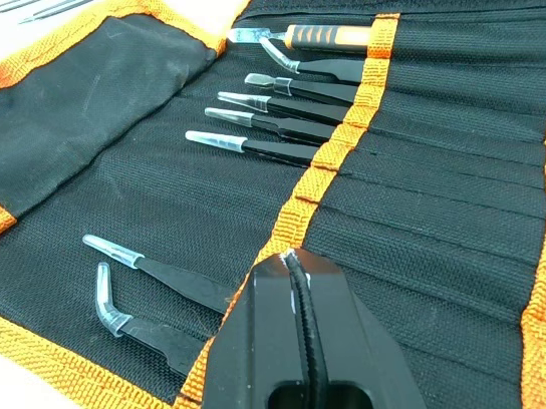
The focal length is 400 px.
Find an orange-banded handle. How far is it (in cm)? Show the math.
Location: (315, 37)
Opposite edges: (285, 37), (367, 39)
Span in the image = √((367 − 285)² + (39 − 37)²) = 82 px
Physical span ≈ 3.7 cm
Distance = focal length × physical span ÷ span in the image = 400 × 3.7 ÷ 82 = 18.0 cm
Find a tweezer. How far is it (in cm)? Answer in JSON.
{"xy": [311, 132], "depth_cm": 14.9}
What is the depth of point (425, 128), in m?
0.143
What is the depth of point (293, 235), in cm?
11.6
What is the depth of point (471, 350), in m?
0.089
